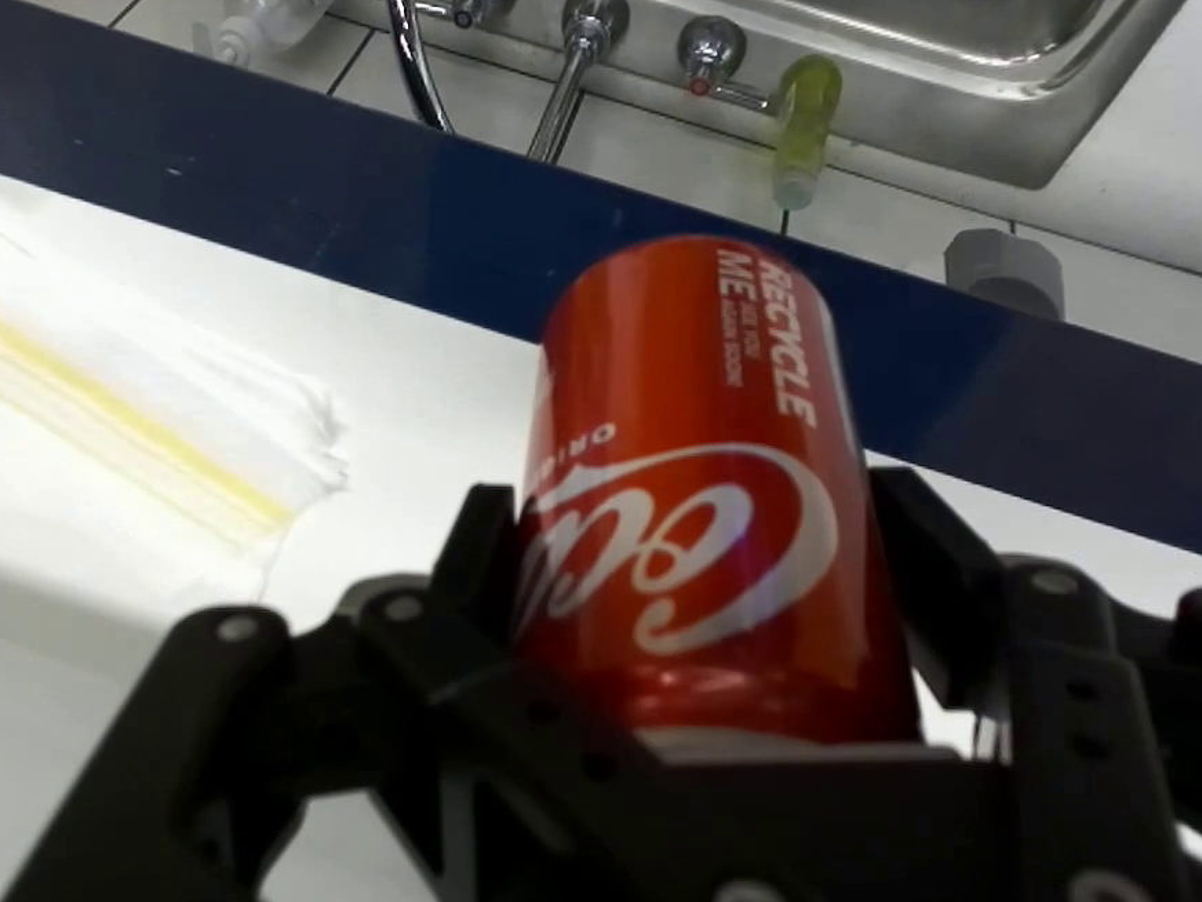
After rotating this photo by 360 degrees, is the yellow strip @ 77,388 to the left or right of the can @ 677,346?
=> left
Scanning the photo from the right edge inward, does the can @ 677,346 show up later than the yellow strip @ 77,388?
=> no
